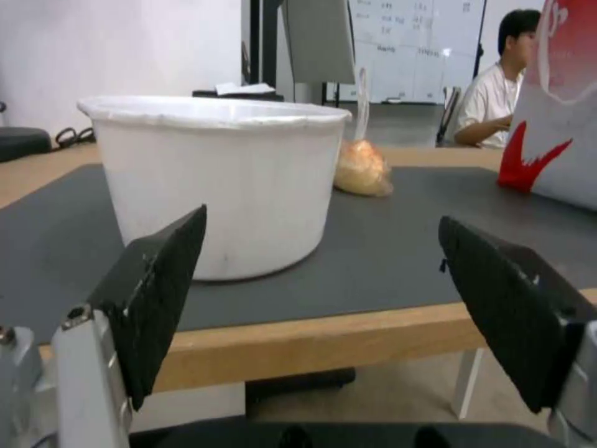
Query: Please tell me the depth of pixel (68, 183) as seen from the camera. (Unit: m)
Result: 0.420 m.
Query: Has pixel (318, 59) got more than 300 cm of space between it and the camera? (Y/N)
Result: N.
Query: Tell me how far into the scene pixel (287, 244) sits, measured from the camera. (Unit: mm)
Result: 263 mm.
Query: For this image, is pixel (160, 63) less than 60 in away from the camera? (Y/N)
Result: Y.
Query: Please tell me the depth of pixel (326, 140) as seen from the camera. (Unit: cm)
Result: 24.9 cm.
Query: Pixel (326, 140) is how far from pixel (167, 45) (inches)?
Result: 25.6 in.
